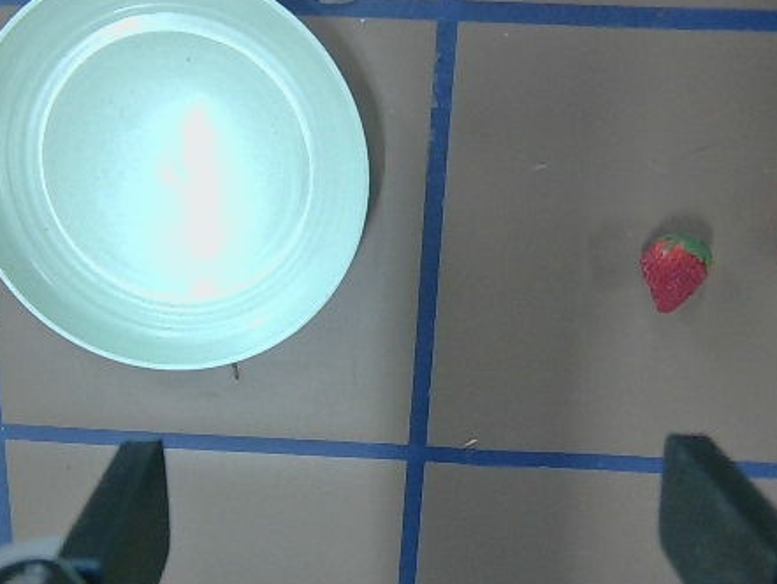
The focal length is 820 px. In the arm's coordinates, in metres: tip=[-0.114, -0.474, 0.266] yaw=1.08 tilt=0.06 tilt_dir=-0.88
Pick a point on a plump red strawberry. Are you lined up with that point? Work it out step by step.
Plump red strawberry: pixel (677, 259)
Spot straight below the gripper: (399, 195)
Offset right in the picture ≈ 0.134 m
Offset up in the picture ≈ -0.027 m
Picture right, in the arm's axes = (cos(yaw), sin(yaw)) = (cos(1.08), sin(1.08)) = (0.471, 0.882)
Picture up, in the arm's axes = (-sin(yaw), cos(yaw)) = (-0.882, 0.471)
Move = offset right × picture right + offset up × picture up = 0.134 × (0.471, 0.882) + (-0.027) × (-0.882, 0.471) = (0.087, 0.105) m
Target = tip + move = (-0.114, -0.474) + (0.087, 0.105) = (-0.027, -0.369) m
Distance to move = √(0.087² + 0.105²) = 0.136 m
Lined up (within 0.02 m)? 0.136 ≥ 0.02, so no
